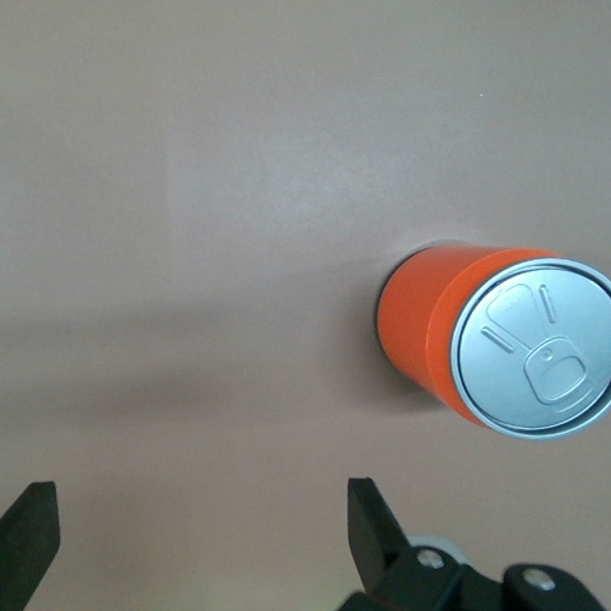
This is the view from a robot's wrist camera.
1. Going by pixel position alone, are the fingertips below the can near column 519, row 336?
yep
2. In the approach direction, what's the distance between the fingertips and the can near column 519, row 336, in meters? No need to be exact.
0.27 m
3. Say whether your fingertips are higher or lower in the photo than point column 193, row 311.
lower
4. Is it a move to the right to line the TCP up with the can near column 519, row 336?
yep
